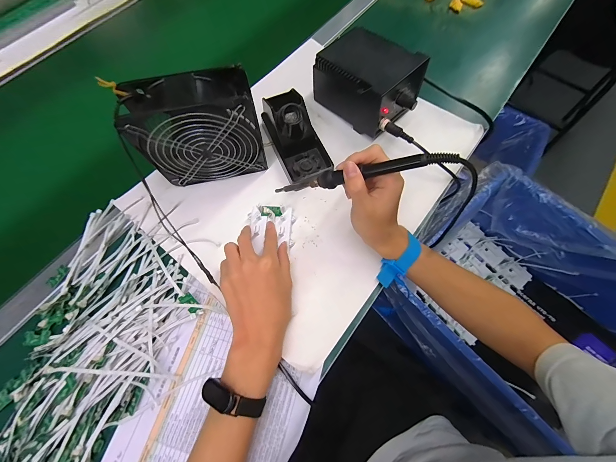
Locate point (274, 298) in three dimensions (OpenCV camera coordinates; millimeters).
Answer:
(-38, 77, 296)

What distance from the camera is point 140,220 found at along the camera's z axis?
39.2cm

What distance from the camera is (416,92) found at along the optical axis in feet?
1.443

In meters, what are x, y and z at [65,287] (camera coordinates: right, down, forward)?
(-0.327, 0.076, 0.353)

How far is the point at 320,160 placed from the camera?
0.420 meters

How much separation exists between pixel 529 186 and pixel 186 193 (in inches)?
28.16

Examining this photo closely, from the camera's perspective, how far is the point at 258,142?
355 millimetres

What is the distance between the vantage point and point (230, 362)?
0.891ft

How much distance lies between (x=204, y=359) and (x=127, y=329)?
99mm

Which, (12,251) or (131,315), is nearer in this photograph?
(131,315)

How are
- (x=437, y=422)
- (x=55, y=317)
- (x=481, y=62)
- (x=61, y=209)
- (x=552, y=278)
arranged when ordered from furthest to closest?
(x=61, y=209) → (x=552, y=278) → (x=481, y=62) → (x=437, y=422) → (x=55, y=317)

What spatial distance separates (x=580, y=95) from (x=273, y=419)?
1.708 m

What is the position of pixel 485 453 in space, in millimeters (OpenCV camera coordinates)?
(261, 327, 384)

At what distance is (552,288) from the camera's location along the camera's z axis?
26.95 inches

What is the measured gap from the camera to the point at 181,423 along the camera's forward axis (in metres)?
0.302

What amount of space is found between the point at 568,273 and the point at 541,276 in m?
0.067

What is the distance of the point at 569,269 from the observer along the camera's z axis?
0.612 meters

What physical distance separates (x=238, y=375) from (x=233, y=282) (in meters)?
0.095

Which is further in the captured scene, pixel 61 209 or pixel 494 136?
pixel 494 136

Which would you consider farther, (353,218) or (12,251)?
(12,251)

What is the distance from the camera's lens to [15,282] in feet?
2.360

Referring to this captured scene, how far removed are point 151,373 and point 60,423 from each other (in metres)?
0.095

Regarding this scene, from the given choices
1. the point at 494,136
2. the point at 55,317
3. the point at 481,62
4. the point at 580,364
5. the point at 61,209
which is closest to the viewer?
the point at 580,364
